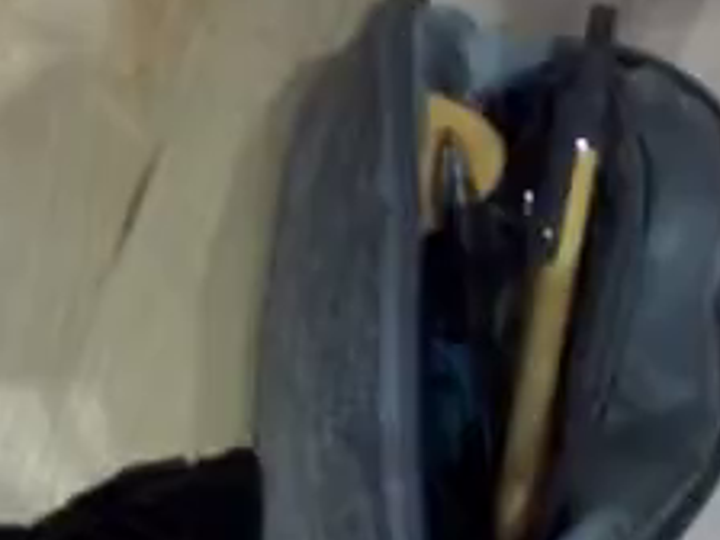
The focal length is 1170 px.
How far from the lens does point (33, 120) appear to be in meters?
0.329

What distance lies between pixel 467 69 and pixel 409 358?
96 mm

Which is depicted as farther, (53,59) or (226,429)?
(226,429)

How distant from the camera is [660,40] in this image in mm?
362

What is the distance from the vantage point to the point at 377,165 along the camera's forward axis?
263 millimetres

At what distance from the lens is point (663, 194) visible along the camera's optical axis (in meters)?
0.298

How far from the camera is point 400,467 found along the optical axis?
265 mm

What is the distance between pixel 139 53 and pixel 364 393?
12.7 centimetres

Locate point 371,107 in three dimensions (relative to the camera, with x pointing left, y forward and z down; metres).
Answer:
(-0.002, 0.271, -0.036)

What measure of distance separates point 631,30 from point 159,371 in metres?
0.171

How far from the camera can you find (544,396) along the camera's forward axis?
1.051 ft

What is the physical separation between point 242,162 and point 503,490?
4.70 inches

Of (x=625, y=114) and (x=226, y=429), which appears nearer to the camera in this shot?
(x=625, y=114)

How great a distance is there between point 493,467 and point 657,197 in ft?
0.283

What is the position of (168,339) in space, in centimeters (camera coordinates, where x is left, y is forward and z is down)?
(5.7, 34.5, 2.1)

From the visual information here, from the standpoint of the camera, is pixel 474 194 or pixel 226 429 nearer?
pixel 474 194

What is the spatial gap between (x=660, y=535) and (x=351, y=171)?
4.42 inches

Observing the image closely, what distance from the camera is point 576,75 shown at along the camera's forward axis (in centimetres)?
30.7

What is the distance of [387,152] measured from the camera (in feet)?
0.857

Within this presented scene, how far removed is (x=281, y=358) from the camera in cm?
32.2

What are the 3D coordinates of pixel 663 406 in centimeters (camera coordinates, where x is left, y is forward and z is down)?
(-7.5, 29.3, 3.4)
